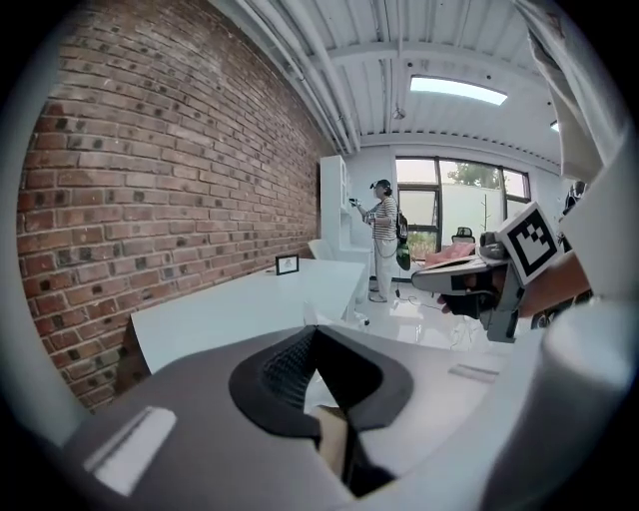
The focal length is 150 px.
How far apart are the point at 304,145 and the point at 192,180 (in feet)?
4.38

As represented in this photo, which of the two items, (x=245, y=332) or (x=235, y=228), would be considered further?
(x=235, y=228)

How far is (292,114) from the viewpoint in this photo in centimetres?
114.9

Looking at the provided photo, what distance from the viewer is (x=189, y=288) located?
0.53 metres

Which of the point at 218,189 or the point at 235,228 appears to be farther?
the point at 235,228

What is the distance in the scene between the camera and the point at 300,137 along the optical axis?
134.2cm

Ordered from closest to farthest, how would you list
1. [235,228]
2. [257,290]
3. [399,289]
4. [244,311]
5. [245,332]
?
[245,332] < [244,311] < [257,290] < [235,228] < [399,289]

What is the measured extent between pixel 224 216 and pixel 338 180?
1423 millimetres

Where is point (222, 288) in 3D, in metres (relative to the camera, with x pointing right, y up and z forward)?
(-0.438, -0.165, 0.629)

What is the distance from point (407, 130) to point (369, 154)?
0.92 meters

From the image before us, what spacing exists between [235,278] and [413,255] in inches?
131.77

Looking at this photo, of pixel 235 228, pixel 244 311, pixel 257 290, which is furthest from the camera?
pixel 235 228

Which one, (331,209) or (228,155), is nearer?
(228,155)

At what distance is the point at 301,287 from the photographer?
678 mm

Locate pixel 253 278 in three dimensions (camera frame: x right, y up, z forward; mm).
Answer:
(-346, -139, 786)

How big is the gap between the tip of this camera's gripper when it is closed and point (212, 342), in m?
0.36

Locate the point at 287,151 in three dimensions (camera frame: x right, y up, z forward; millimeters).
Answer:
(-255, 896, 1160)

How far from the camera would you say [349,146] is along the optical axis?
2374 millimetres

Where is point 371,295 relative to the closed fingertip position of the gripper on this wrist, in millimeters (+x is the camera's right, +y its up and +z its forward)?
(859, -610, 2124)

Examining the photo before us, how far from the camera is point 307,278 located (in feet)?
2.63

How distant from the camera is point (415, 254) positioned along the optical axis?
291.9 centimetres

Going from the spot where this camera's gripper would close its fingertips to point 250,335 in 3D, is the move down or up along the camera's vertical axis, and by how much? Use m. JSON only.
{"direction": "down", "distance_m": 0.157}

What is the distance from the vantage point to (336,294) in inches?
23.61

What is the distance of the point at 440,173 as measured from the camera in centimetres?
246.5

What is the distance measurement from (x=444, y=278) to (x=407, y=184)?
3.48 m

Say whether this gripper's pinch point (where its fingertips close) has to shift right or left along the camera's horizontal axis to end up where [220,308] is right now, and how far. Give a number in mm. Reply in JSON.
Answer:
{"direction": "left", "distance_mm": 340}

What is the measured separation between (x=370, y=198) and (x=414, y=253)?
151.4 centimetres
